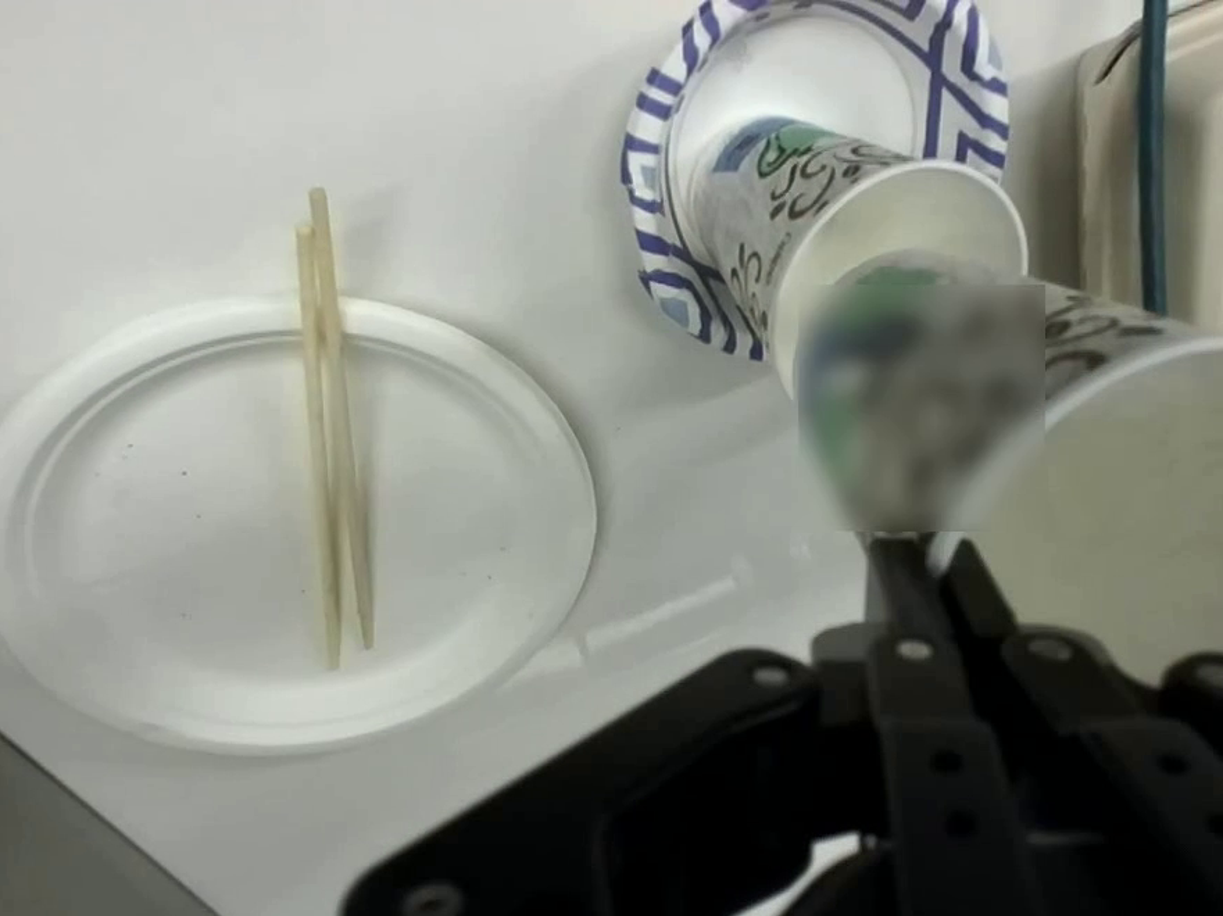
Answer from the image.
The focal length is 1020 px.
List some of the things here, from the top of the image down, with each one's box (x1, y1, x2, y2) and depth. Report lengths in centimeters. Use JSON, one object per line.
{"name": "blue patterned paper plate", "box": [621, 0, 1009, 361], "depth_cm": 36.4}
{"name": "wooden chopstick", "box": [310, 187, 373, 648], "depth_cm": 40.6}
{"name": "wooden chopstick", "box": [296, 226, 341, 670], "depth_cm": 40.5}

